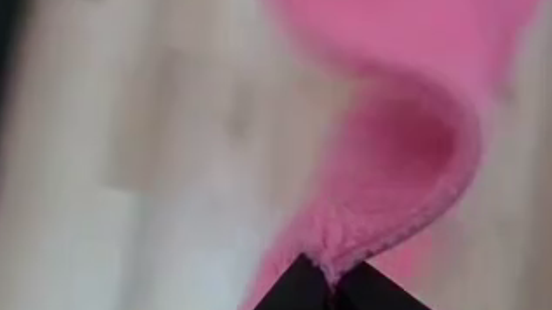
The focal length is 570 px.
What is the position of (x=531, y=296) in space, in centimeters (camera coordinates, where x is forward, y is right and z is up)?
(31.5, 14.4, -8.0)

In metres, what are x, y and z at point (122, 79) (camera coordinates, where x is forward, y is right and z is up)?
(0.346, -0.094, 0.046)

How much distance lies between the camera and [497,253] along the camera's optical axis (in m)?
0.320

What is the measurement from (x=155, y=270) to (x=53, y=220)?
70mm

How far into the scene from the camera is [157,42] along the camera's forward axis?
349 millimetres

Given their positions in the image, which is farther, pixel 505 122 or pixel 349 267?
pixel 505 122

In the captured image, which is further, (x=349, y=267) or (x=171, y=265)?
(x=171, y=265)

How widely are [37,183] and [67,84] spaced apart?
0.063m

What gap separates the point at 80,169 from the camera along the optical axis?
1.107 feet

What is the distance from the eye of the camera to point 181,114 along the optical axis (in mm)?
341

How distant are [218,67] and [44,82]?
10.8cm

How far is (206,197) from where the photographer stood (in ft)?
1.088

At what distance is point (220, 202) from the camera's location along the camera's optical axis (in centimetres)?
33.1

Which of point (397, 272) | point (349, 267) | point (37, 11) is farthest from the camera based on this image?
point (37, 11)

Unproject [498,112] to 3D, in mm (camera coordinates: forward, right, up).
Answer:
(333, 131, 25)

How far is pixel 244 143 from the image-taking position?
33.6cm

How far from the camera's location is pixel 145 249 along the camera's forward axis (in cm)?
32.8

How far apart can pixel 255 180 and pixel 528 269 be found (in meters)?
0.164

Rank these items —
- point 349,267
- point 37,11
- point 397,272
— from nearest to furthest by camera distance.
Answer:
1. point 349,267
2. point 397,272
3. point 37,11

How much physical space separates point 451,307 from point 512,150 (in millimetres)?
97

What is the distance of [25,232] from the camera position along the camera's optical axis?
0.332m

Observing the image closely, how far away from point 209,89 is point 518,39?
0.187m
